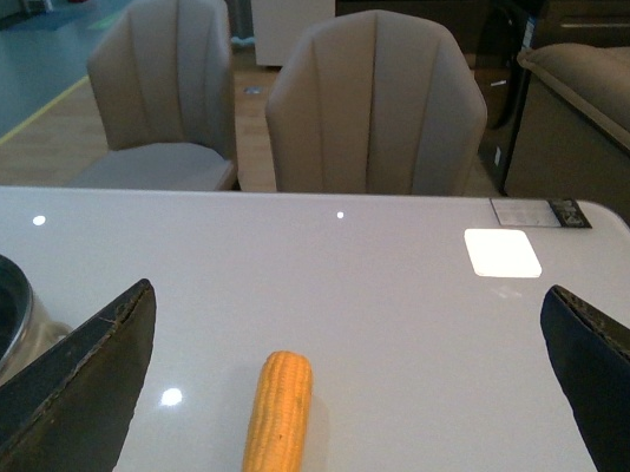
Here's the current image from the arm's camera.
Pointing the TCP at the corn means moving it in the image down.
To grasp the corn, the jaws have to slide left.
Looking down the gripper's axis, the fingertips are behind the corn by 15.4 cm.
